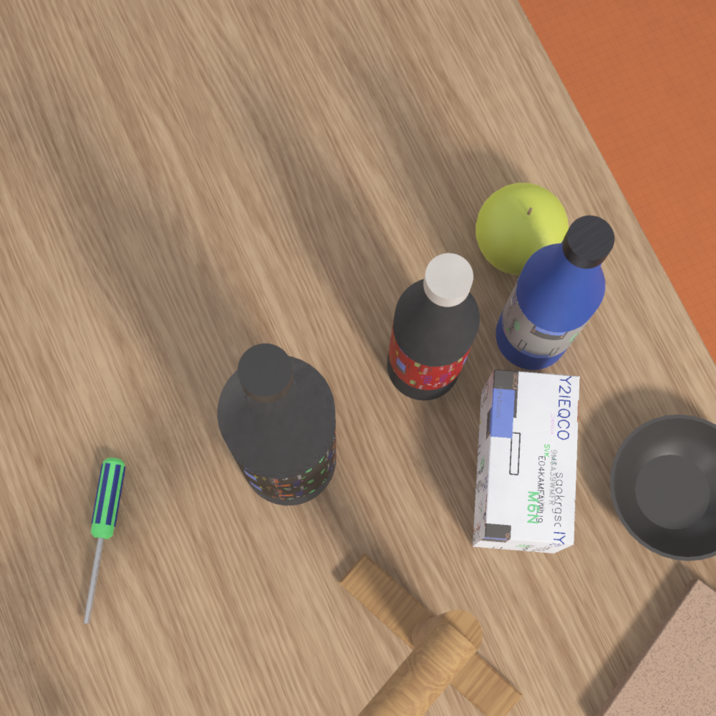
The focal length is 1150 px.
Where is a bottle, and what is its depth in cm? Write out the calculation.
Location: (555, 296)
Edge pixels: (522, 270), (593, 313)
Size in pixels = √((593 − 522)² + (313 − 270)²) = 83 px
Physical size ≈ 5.8 cm
Distance from the camera = focal length × physical size ÷ size in pixels = 1150 × 5.8 ÷ 83 = 80.4 cm
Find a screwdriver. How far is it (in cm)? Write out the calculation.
Location: (104, 517)
Edge pixels: (86, 623), (115, 458)
Size in pixels = √((115 − 86)² + (623 − 458)²) = 168 px
Physical size ≈ 12.7 cm
Distance from the camera = focal length × physical size ÷ size in pixels = 1150 × 12.7 ÷ 168 = 86.9 cm
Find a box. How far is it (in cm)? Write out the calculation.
Location: (527, 462)
Edge pixels: (522, 550), (532, 372)
Size in pixels = √((532 − 522)² + (550 − 372)²) = 178 px
Physical size ≈ 13.4 cm
Distance from the camera = focal length × physical size ÷ size in pixels = 1150 × 13.4 ÷ 178 = 86.6 cm
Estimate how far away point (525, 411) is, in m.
0.850
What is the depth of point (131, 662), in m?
0.880
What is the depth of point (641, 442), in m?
0.910
